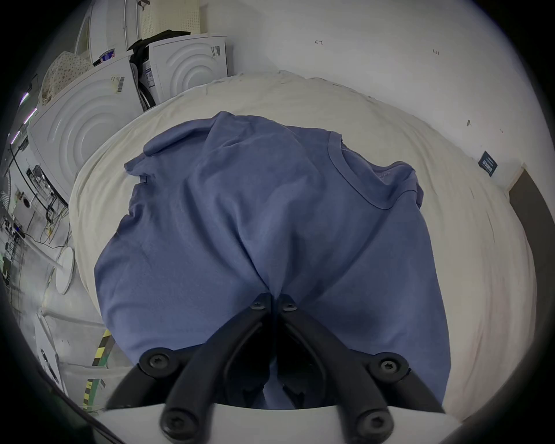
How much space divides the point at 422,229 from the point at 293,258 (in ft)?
0.468

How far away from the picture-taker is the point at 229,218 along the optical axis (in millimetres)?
141

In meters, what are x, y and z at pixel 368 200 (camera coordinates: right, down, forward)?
(0.098, -0.025, 0.160)

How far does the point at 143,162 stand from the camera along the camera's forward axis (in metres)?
0.191

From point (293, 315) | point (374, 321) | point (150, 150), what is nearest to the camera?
point (293, 315)

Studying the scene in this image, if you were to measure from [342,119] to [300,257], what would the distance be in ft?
1.033

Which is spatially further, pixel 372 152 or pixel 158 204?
pixel 372 152

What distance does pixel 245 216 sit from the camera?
0.140m

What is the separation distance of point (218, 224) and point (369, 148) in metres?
0.256

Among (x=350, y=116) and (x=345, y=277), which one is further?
(x=350, y=116)

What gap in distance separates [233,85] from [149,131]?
1.311ft

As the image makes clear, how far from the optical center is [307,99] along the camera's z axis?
1.159ft

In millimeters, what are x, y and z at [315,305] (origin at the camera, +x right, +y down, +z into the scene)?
(28, 62, 112)

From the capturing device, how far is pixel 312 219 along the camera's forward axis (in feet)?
0.474

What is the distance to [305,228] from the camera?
14.0 centimetres

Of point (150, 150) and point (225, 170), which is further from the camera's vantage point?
point (150, 150)

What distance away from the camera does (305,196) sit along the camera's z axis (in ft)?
0.495

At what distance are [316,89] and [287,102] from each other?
26.5 cm

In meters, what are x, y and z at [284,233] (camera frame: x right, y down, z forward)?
(0.005, 0.009, 0.128)

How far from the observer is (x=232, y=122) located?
0.711 ft

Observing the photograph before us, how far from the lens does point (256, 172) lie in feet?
0.550

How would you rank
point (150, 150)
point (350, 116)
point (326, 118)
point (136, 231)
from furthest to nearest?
1. point (350, 116)
2. point (326, 118)
3. point (150, 150)
4. point (136, 231)

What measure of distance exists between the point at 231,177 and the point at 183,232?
73mm
